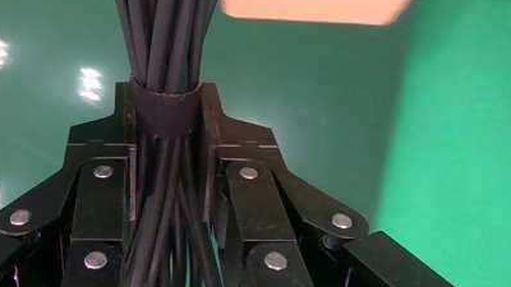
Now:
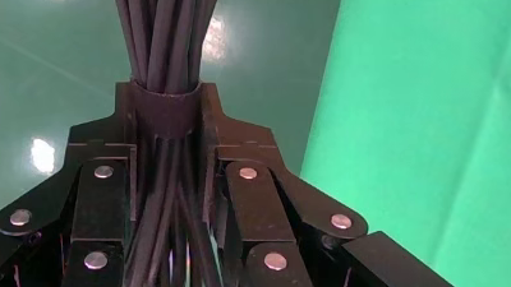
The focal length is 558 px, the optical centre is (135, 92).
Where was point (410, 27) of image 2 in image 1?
[456, 215]
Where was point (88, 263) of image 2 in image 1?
on the gripper
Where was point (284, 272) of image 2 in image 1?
on the gripper
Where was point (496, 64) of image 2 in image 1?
out of view
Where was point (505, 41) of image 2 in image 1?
out of view
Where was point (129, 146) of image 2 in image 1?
on the gripper
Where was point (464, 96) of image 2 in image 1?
out of view
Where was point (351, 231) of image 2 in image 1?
on the gripper
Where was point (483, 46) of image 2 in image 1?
out of view
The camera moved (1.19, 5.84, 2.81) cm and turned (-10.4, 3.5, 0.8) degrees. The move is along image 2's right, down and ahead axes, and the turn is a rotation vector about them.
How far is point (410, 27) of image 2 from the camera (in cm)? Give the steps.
Match in image 1: (456, 215)
Lens distortion: small
Corrected for the turn = (456, 215) rotated by (10.4, -3.5, -0.8) degrees = (407, 106)
Shift in y = 106 - 27 = 79 px
Pixels from centre = 106 - 92 = 14 px
Depth = (focal length * move down - pixels from centre * move ahead) / shift = (558 * 5.84 - 14 * 2.81) / 79 = (3258.72 - 39.34) / 79 = 3219.38 / 79 = 40.8 cm
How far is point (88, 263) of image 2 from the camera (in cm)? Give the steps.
Match in image 1: it moves with the camera, so can't triangulate
Depth by eye ≈ 9.5 cm
